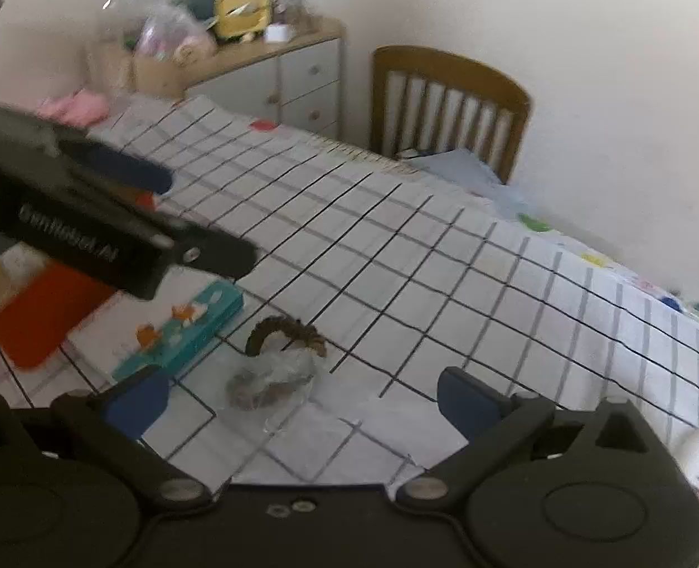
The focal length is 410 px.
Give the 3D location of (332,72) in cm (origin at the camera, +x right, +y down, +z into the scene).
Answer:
(-3.7, -59.6, 106.8)

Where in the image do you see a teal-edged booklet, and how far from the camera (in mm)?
[180,334], 267 mm

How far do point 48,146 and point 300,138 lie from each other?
0.431 metres

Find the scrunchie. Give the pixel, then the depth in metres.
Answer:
[289,329], 0.291 metres

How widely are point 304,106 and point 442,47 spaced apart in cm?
40.5

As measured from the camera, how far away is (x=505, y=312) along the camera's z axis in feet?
1.088

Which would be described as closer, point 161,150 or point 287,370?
point 287,370

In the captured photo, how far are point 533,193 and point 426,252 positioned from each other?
33.25 inches

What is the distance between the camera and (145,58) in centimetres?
63.6

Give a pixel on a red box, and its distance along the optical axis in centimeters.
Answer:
(41, 317), 24.4 centimeters

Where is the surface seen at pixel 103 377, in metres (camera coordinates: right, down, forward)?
(-0.168, 0.066, 0.245)

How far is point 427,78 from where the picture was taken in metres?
0.951

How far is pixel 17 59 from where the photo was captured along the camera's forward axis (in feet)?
1.858

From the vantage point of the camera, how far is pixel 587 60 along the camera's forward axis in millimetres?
770

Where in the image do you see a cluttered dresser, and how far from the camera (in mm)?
(270, 66), 832 mm

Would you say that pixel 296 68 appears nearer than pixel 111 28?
No

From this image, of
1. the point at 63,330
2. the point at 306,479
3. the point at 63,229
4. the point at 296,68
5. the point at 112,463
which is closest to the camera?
the point at 112,463

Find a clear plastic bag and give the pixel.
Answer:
(272, 381)

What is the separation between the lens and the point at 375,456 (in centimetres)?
23.9

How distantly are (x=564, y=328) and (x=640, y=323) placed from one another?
100 millimetres

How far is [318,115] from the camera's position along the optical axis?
1.100 m

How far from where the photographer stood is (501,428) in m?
0.078
